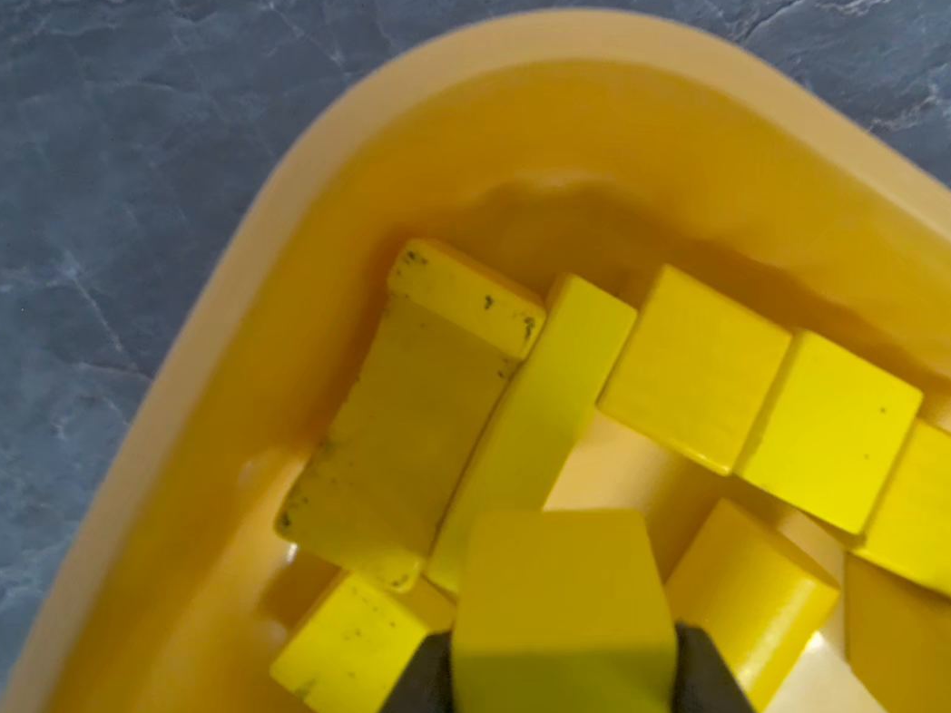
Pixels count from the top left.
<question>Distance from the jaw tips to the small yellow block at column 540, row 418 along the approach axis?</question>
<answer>The approach depth from the fingertips to the small yellow block at column 540, row 418 is about 3.3 centimeters.</answer>
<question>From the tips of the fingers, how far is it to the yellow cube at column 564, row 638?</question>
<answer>From the end effector fingertips to the yellow cube at column 564, row 638 it is 1.9 centimeters.</answer>
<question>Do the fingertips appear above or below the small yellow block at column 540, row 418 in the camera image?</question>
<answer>In the camera image, the fingertips are below the small yellow block at column 540, row 418.</answer>
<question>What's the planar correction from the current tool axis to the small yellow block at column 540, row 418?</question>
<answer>Aligning the claw with the small yellow block at column 540, row 418 in the gripper's frame takes 0.2 centimeters left and 2.1 centimeters up.</answer>
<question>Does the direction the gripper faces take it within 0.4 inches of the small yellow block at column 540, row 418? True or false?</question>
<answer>False</answer>
